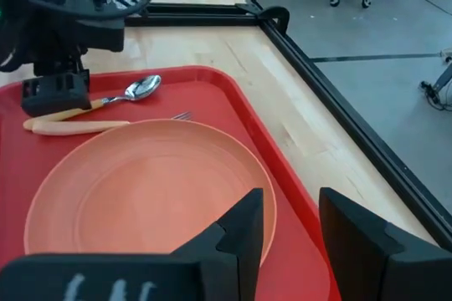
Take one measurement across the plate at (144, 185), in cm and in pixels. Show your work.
Actual size ≈ 24.3 cm
Edges: (42, 184), (274, 193)
Size in the image = √((274 - 42)² + (193 - 184)²) = 232 px
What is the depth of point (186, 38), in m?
0.570
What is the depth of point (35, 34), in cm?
25.4
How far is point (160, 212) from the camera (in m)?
0.307
